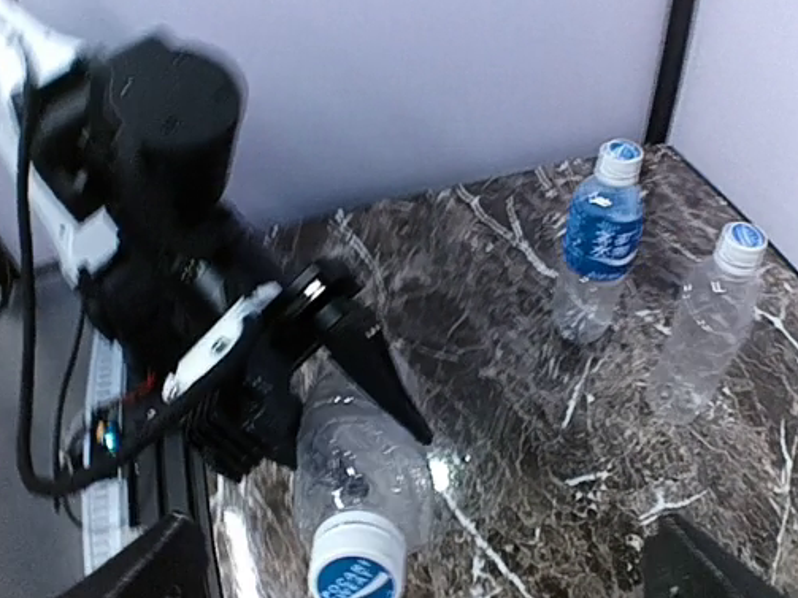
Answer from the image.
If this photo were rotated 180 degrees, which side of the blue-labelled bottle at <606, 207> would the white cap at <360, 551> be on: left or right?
right
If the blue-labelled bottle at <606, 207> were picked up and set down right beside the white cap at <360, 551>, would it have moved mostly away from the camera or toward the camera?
toward the camera
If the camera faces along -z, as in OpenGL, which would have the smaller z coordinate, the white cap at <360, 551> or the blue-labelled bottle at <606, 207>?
the blue-labelled bottle
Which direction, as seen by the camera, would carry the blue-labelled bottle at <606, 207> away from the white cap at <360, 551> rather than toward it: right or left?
right
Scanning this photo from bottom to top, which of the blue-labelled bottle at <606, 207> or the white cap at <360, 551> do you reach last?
the blue-labelled bottle
